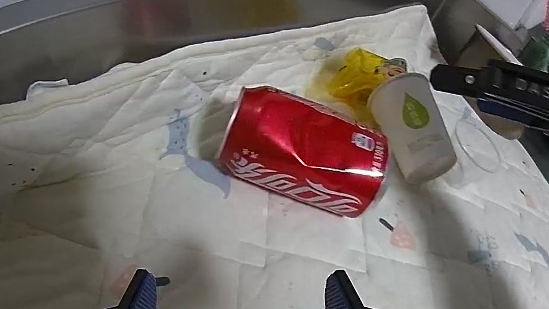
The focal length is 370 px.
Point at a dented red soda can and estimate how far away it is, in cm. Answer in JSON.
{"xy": [304, 150], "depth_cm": 22.3}
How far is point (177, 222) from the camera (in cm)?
22.8
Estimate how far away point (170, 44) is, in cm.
22.3
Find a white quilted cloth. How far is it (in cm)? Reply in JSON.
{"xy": [10, 218], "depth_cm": 18.5}
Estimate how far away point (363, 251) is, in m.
0.256
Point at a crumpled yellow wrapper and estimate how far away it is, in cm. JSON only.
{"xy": [351, 74], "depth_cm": 31.8}
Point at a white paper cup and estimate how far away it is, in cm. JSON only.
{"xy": [413, 133], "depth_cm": 28.4}
